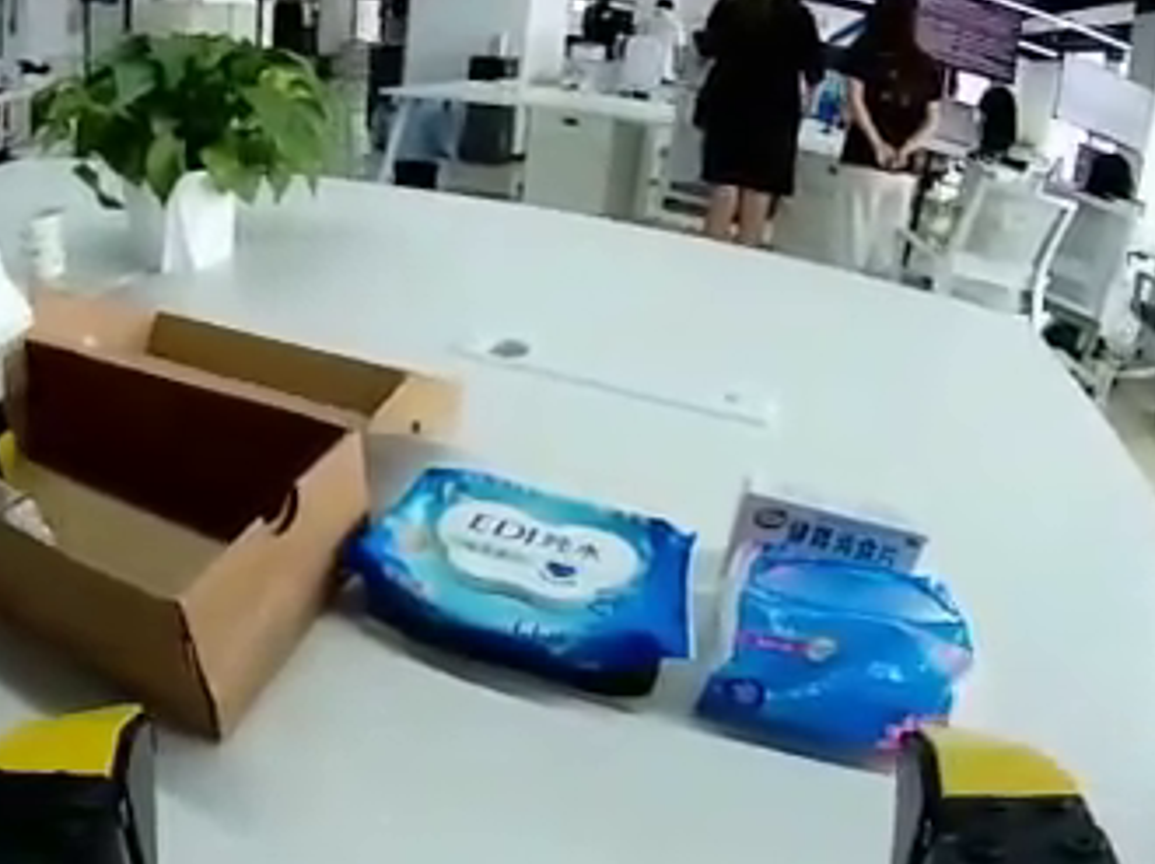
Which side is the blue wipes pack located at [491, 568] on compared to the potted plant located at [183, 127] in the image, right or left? Right.
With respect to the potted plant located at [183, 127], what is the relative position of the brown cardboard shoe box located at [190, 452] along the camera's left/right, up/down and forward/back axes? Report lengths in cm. Right 17.7 cm, down 33.5 cm and back 31.0 cm.
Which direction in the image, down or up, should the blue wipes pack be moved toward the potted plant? Up.
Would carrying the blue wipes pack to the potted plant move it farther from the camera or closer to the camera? Farther.
